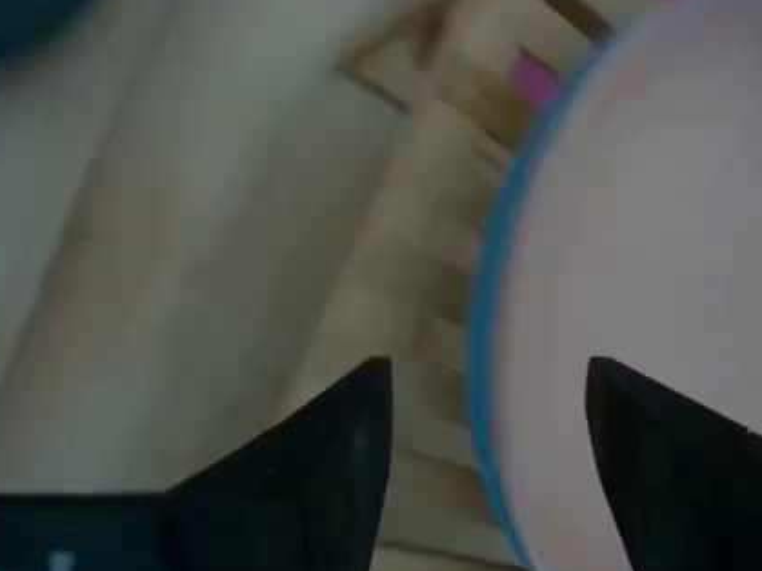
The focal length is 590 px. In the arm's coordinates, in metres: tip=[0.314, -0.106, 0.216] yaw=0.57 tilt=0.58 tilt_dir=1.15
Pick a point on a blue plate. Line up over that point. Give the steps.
Blue plate: pixel (484, 346)
Going straight down, the gripper lands at: (257, 307)
Gap right in the picture ~ 0.011 m
Gap up in the picture ~ 0.005 m (measured in the arm's xy plane; from this camera angle, the point appears below the landing spot)
Picture right, in the arm's axes = (cos(yaw), sin(yaw)) = (cos(0.57), sin(0.57)) = (0.842, 0.540)
Picture up, in the arm's axes = (-sin(yaw), cos(yaw)) = (-0.540, 0.842)
Move = gap right * picture right + gap up * picture up = 0.011 * (0.842, 0.540) + 0.005 * (-0.540, 0.842) = (0.007, 0.010) m
Goal = tip + move = (0.314, -0.106) + (0.007, 0.010) = (0.321, -0.096) m
Length of the move = sqrt(0.007**2 + 0.010**2) = 0.012 m
Lined up before moving (within 0.02 m)? 0.012 < 0.02, so yes
